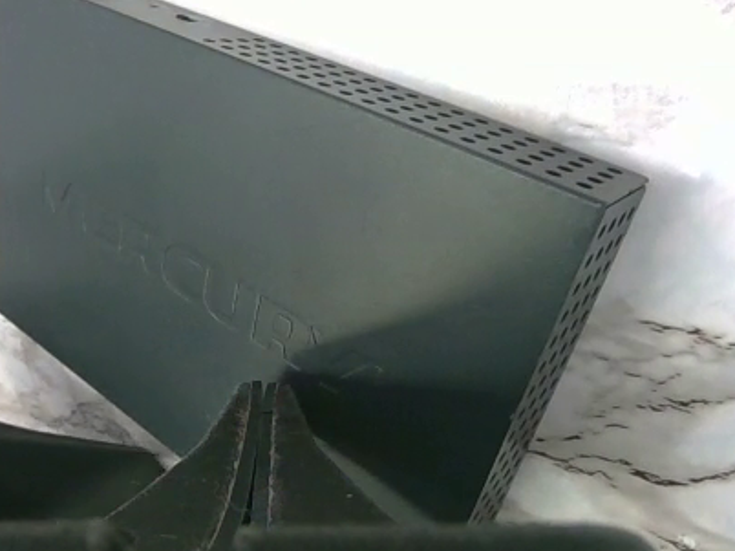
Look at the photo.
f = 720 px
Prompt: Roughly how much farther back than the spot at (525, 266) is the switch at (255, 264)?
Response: 3.2cm, approximately.

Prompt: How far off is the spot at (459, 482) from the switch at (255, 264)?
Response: It comes to 5.8cm.

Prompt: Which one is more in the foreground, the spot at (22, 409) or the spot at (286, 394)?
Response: The spot at (286, 394), I think.

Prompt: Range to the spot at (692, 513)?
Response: It's 13.5cm away.

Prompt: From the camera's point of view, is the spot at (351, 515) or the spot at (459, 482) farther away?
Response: My answer is the spot at (459, 482).

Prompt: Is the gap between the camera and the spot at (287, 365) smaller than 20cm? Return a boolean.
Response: True

